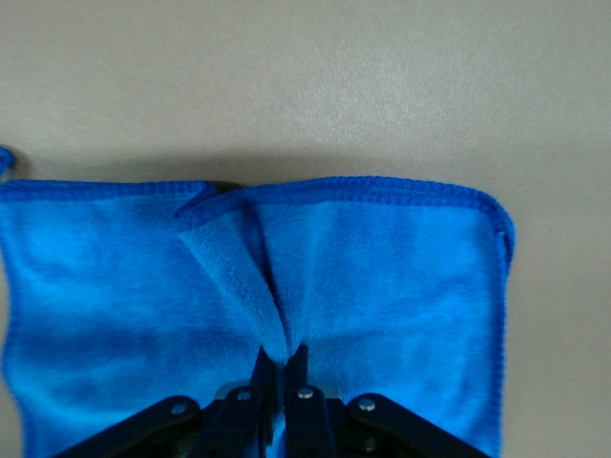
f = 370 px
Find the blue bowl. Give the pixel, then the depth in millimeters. There isn't a blue bowl in this view.
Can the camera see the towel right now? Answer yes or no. yes
